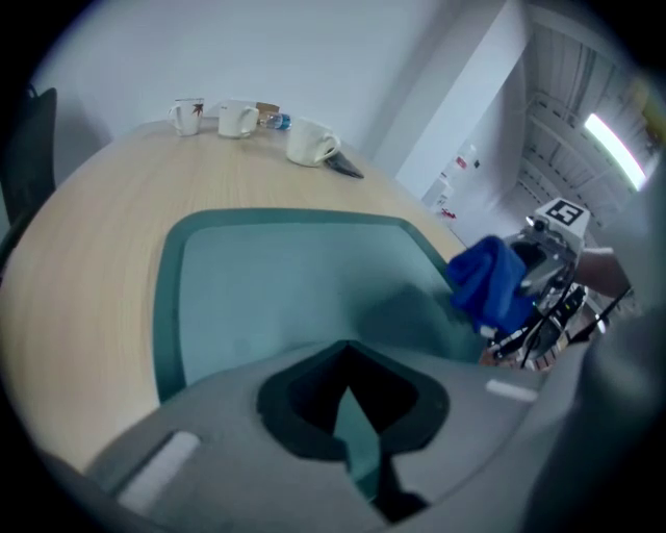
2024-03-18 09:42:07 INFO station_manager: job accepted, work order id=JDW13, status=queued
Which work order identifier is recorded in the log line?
JDW13
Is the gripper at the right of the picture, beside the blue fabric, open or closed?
It appears to be closed on the blue fabric.
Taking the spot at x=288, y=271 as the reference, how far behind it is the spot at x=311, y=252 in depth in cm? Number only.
2.3
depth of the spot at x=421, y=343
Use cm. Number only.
13.4
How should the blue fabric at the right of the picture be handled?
It should be pinched firmly by a fold and moved slowly so that it does not slip or catch on nearby parts.
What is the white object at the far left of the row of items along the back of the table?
It is a white mug with a dark red design on it.
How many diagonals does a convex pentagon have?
Five diagonals
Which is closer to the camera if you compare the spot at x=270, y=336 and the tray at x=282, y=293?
spot at x=270, y=336
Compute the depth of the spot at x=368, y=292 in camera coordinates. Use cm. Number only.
15.0
